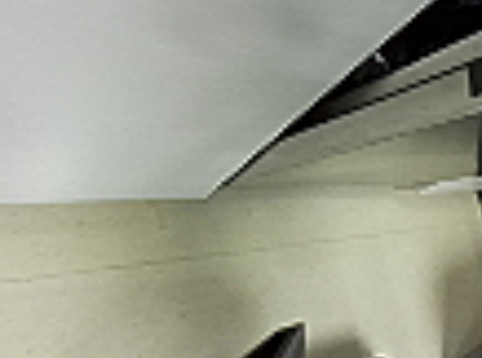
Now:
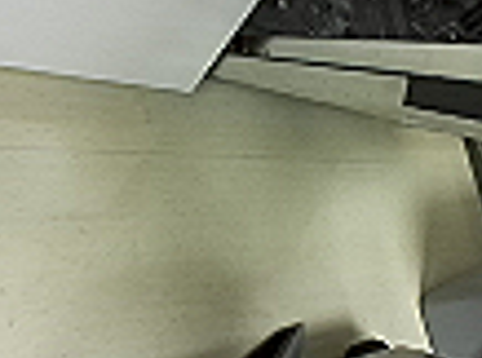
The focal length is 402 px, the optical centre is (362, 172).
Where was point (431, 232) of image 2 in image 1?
[450, 303]
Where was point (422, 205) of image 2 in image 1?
[440, 274]
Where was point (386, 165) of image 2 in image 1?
[403, 235]
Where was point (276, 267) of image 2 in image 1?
hidden
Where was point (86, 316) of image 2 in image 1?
out of view
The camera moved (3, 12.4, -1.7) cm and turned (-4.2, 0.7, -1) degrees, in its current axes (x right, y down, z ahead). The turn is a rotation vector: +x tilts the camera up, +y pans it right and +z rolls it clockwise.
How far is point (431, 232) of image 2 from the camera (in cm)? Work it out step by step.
Same point in image 1: (450, 303)
Lens distortion: small
With the camera's turn undone = (450, 303) rotated by (4.2, -0.7, 1) degrees = (441, 272)
Parallax in y = 272 − 232 = 40 px
Pixels from centre = 272 − 172 = 100 px
Depth = (focal length × move down − pixels from centre × move ahead) ÷ parallax = (402 × 12.4 − 100 × (-1.7)) ÷ 40 = (4984.8 − (-170)) ÷ 40 = 5154.8 ÷ 40 = 128.9 cm
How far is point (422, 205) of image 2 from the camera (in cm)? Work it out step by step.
Same point in image 1: (440, 274)
Lens distortion: small
With the camera's turn undone = (440, 274) rotated by (4.2, -0.7, 1) degrees = (432, 244)
Parallax in y = 244 − 205 = 39 px
Pixels from centre = 244 − 172 = 72 px
Depth = (focal length × move down − pixels from centre × move ahead) ÷ parallax = (402 × 12.4 − 72 × (-1.7)) ÷ 39 = (4984.8 − (-122.4)) ÷ 39 = 5107.2 ÷ 39 = 131.0 cm
